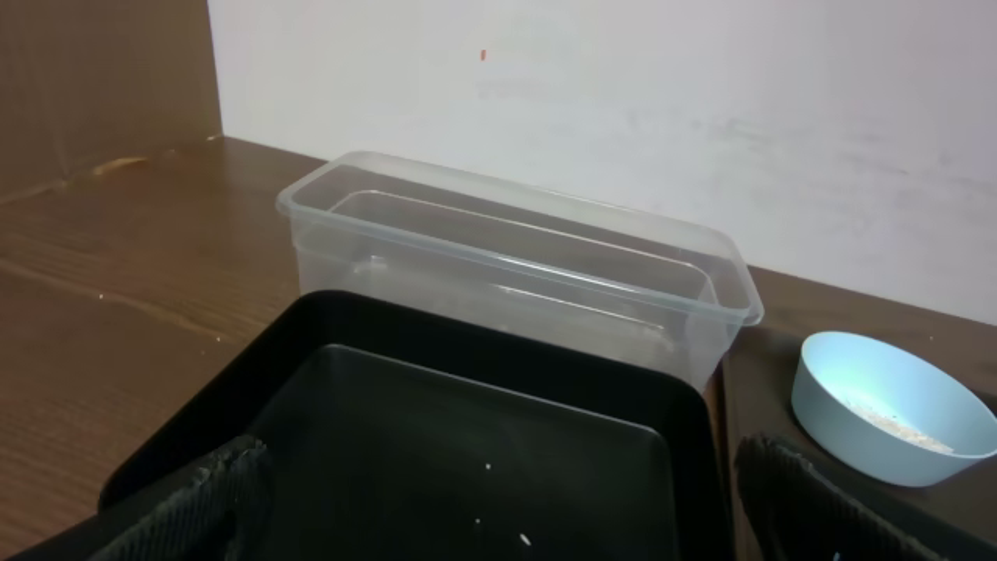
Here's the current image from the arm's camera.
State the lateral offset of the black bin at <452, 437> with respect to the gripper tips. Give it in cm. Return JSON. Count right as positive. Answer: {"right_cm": -3.0}
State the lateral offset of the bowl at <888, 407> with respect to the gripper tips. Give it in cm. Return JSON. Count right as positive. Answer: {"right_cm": 29.7}
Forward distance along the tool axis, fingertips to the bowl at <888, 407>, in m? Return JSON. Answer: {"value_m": 0.233}
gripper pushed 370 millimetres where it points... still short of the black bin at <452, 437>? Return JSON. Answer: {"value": false}
